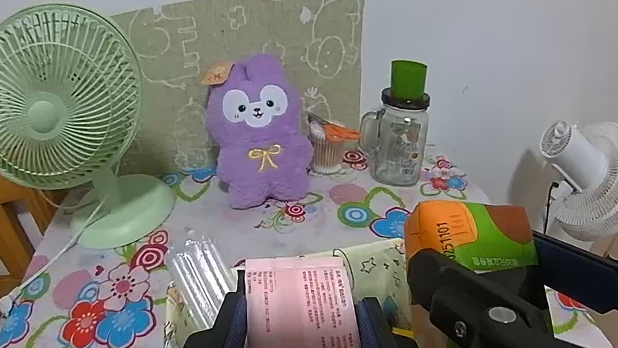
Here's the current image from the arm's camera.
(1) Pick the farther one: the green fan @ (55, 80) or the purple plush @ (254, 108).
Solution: the purple plush
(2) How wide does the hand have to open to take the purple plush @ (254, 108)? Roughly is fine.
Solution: 12 cm
